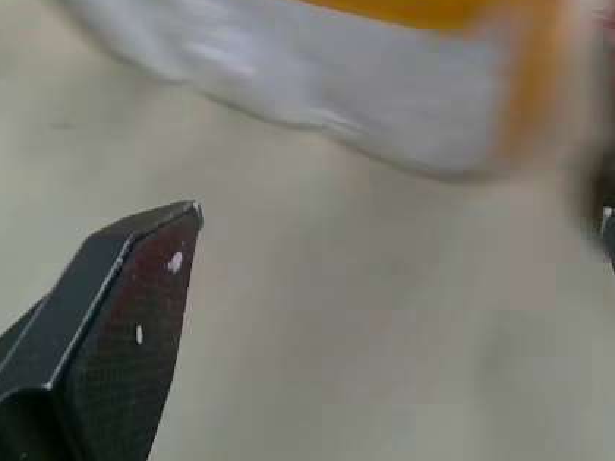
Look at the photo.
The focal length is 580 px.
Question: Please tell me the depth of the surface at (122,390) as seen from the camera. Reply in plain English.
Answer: The surface at (122,390) is at a depth of 69 millimeters.

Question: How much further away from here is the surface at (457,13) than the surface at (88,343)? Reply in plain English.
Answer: Subtracting the depth of the surface at (88,343) from that of the surface at (457,13) gives 77 millimeters.

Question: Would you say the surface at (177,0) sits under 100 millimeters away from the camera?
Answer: No.

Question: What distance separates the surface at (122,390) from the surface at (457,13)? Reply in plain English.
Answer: Measured point to point, the surface at (122,390) and the surface at (457,13) are 116 millimeters apart.

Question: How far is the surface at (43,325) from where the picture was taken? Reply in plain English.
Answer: The surface at (43,325) has a depth from the camera of 63 millimeters.

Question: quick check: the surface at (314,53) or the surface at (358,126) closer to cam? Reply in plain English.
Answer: Comparing how far the surface at (314,53) and the surface at (358,126) are from the camera, the nearer is the surface at (314,53).

